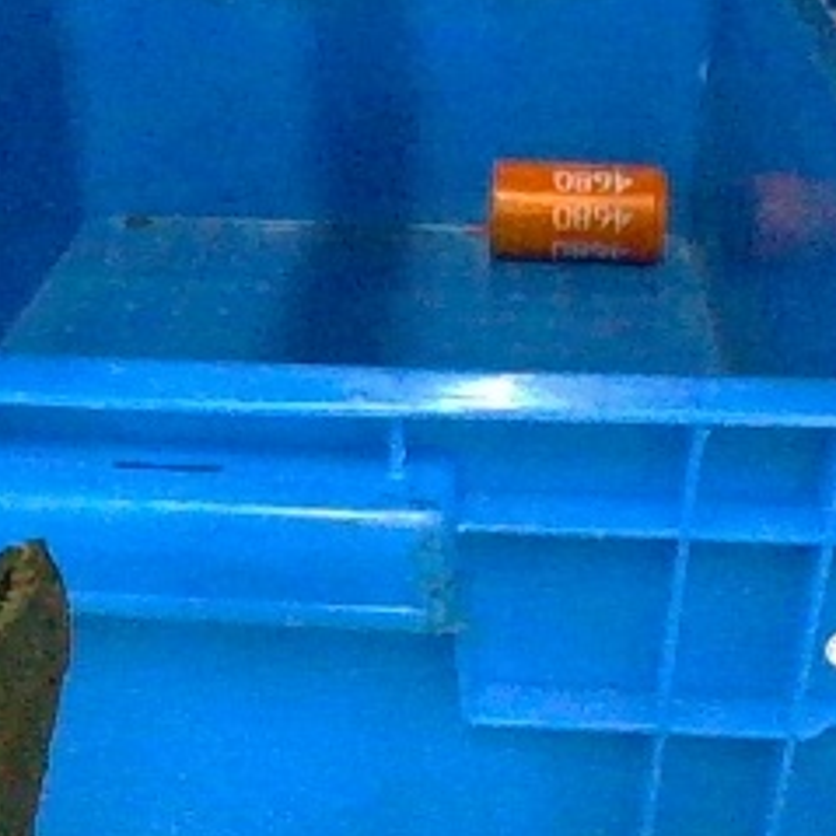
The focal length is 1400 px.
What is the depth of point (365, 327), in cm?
59.7
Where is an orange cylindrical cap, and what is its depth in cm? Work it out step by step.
Position in the image: (554, 211)
Opposite edges: (491, 211), (666, 211)
Span in the image = 666 - 491 = 175 px
Physical span ≈ 7.8 cm
Depth = focal length × physical span / span in the image = 1400 × 7.8 / 175 = 62.4 cm
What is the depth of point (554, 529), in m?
0.249
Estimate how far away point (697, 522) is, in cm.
25.1
